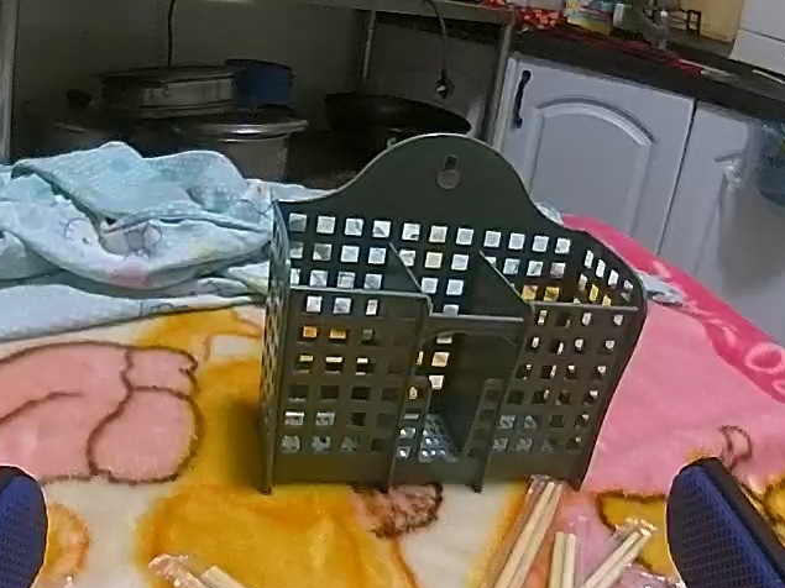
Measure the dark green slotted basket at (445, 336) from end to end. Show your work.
Physical size: about 17.4 cm
Endpoints: (448, 134), (454, 481)
Size in the image = sqrt((454 - 448)^2 + (481 - 134)^2) = 347 px
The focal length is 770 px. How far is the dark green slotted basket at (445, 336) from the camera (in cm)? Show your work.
Distance = focal length * physical size / size in the image = 770 * 17.4 / 347 = 38.6 cm
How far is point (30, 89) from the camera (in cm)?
110.2
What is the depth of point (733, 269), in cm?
140.6
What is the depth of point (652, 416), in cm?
46.3
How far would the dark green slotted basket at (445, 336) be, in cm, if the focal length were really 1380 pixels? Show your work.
Distance = focal length * physical size / size in the image = 1380 * 17.4 / 347 = 69.2 cm
